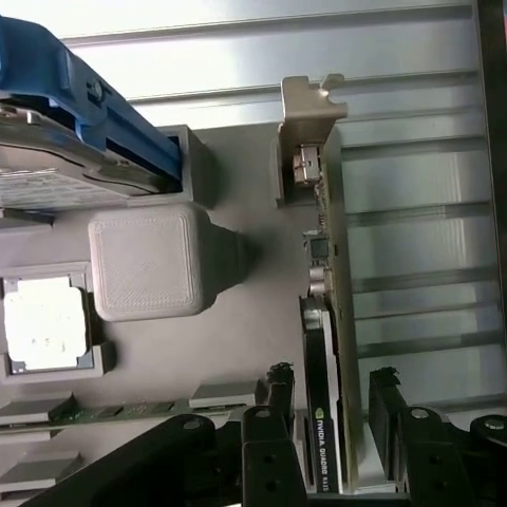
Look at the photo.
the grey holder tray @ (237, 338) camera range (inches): 10
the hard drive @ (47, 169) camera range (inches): 5
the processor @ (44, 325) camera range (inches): 9
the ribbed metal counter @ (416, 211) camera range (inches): 10
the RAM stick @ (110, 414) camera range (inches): 9
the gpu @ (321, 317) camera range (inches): 7
